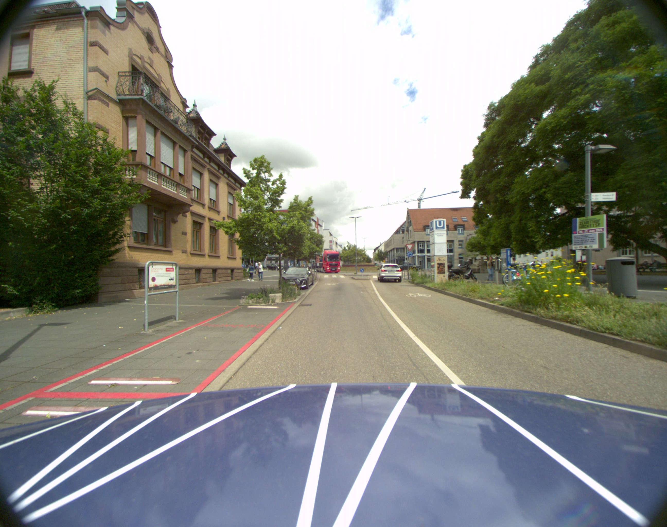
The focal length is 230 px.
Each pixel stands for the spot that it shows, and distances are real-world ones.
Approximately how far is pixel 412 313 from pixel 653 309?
4951mm

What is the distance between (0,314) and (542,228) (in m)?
22.5

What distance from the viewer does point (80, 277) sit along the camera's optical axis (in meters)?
7.85

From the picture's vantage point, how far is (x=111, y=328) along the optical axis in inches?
239

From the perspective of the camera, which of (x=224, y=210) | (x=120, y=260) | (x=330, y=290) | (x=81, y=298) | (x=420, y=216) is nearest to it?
(x=81, y=298)

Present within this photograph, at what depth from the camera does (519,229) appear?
14237 mm

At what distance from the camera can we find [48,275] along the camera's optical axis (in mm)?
7065

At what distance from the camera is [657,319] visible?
4.12 metres

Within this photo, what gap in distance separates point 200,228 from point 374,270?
31.7 meters

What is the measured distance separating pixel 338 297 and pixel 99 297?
9606mm

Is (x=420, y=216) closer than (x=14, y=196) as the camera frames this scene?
No

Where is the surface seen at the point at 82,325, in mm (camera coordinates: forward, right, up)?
(6383, -6866, -1607)

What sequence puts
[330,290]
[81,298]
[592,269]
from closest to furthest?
[592,269] < [81,298] < [330,290]

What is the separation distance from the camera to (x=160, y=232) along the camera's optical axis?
12.5 metres

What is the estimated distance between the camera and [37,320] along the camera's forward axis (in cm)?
680

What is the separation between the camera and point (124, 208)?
792 cm

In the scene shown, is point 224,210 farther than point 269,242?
Yes

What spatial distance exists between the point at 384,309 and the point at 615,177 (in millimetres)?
12167

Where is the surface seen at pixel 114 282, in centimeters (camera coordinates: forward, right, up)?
(949, -891, -65)

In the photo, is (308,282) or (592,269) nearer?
(592,269)

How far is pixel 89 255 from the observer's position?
873 cm

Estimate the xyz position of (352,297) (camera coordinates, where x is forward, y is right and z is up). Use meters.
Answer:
(11.80, 0.90, -1.58)

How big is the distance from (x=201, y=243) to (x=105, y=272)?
680 cm
